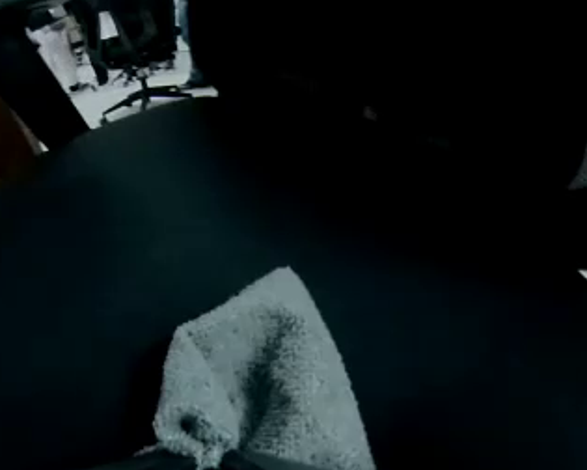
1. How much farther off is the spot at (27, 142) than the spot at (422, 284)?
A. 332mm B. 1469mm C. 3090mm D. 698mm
A.
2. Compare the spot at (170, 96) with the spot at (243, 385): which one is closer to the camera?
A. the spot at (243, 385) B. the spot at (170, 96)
A.
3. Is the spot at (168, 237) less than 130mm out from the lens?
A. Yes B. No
B.
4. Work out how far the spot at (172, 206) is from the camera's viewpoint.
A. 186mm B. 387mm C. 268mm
A.
